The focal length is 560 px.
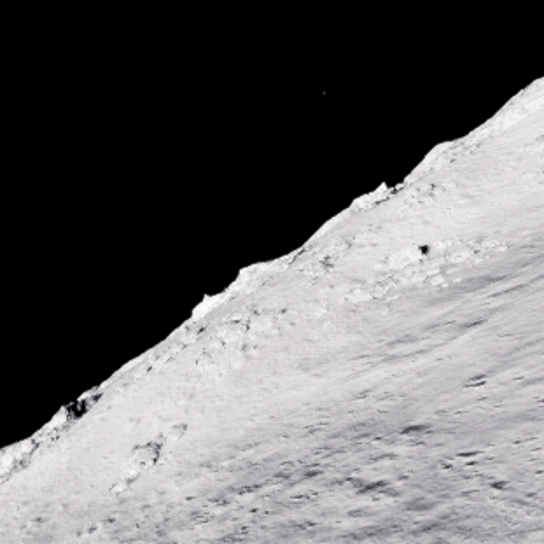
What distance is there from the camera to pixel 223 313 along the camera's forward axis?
5301 centimetres

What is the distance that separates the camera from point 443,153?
63709mm

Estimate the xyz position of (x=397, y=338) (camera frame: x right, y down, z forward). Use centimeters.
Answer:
(656, 331, 3002)

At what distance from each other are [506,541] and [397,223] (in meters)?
39.4

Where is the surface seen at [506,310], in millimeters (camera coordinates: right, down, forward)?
(9956, 1507, 24318)

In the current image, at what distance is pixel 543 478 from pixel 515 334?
9241 millimetres

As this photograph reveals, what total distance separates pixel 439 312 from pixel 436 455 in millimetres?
15384

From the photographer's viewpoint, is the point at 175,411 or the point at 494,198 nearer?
the point at 175,411

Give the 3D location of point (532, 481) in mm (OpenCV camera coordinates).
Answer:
(5487, 4333, 12531)

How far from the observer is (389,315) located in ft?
112

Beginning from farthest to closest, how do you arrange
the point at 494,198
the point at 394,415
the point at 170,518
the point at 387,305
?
the point at 494,198 > the point at 387,305 > the point at 170,518 > the point at 394,415

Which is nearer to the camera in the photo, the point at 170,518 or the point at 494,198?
the point at 170,518

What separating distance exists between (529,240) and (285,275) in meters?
23.0

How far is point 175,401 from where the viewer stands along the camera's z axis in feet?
131

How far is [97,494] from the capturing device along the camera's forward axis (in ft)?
110

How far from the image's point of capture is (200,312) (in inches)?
2528

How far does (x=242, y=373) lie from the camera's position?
3767 cm

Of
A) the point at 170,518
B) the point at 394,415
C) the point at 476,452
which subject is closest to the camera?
the point at 476,452

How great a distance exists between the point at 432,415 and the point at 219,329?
97.0 feet

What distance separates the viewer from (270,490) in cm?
2043

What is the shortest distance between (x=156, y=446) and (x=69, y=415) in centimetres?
2077

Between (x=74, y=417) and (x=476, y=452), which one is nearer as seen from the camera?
(x=476, y=452)

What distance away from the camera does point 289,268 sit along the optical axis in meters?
53.4
